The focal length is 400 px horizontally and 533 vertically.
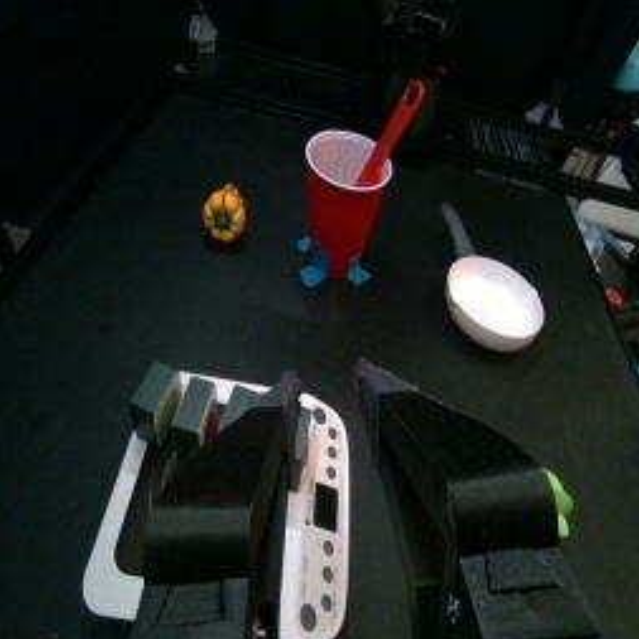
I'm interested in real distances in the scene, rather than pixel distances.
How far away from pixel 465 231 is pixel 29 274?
58.5 cm

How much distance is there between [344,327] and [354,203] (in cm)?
10.8

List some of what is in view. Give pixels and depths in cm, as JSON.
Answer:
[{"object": "white stove", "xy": [329, 544], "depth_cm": 29.9}, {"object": "small yellow-orange toy", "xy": [226, 215], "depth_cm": 49.8}]

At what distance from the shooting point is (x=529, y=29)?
77.2cm

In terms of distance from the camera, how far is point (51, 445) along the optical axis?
34.4 centimetres

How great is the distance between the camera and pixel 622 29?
0.738 metres

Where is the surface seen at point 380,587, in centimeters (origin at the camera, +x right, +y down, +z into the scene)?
(5.0, 16.4, 32.0)

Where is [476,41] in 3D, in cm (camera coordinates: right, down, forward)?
(31.9, -42.5, 80.1)

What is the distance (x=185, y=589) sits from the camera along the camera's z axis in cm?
6.9

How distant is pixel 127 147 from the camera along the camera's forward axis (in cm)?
60.6

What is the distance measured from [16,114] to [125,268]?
17.0 centimetres

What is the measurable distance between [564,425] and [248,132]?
0.570 metres

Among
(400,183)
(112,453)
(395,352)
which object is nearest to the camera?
(112,453)

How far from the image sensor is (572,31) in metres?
0.763

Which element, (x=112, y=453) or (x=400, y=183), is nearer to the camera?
(x=112, y=453)

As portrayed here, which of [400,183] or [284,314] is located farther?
[400,183]

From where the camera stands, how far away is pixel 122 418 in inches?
14.44

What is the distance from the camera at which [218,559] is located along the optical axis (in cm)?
6.9
